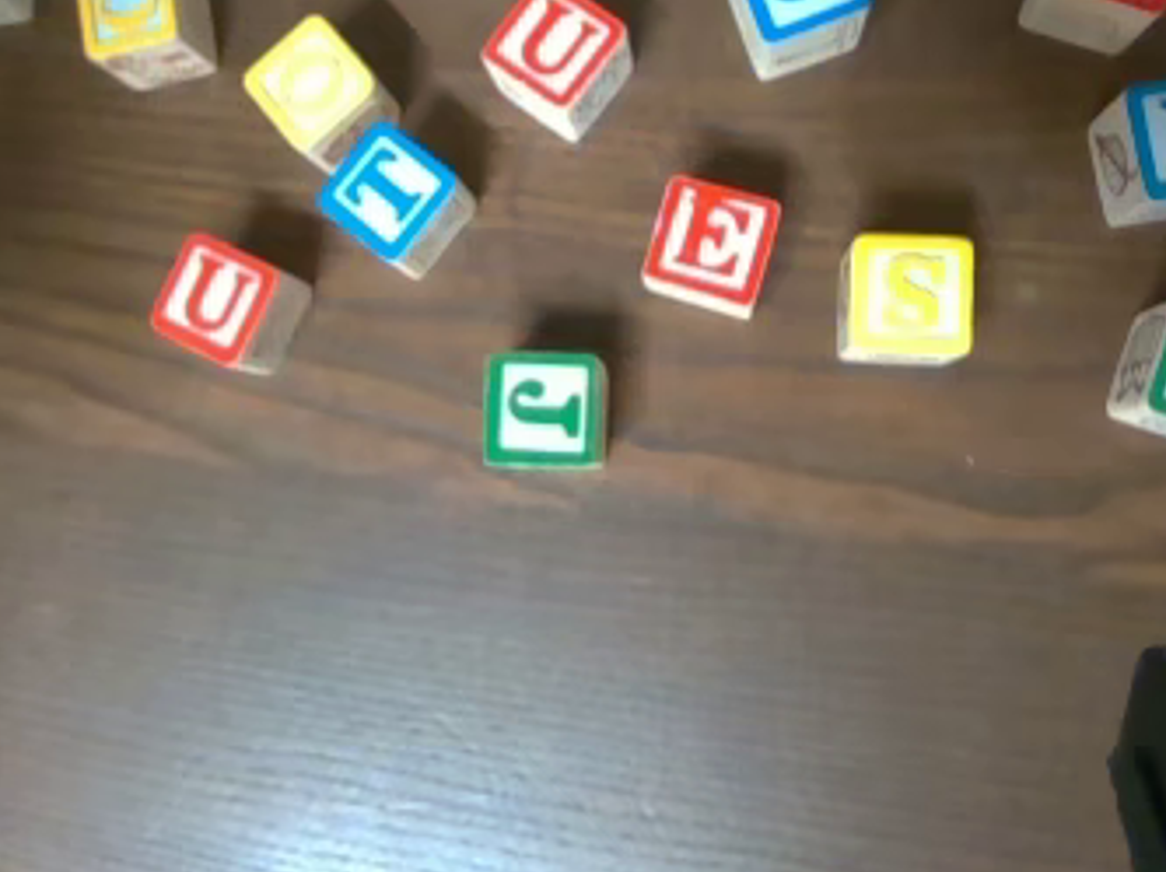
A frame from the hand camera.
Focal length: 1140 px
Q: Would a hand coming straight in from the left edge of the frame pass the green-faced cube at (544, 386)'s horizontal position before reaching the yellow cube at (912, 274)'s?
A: yes
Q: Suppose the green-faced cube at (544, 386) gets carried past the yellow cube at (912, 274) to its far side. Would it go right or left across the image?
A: right
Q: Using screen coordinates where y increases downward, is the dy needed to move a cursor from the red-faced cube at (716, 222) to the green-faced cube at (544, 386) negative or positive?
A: positive
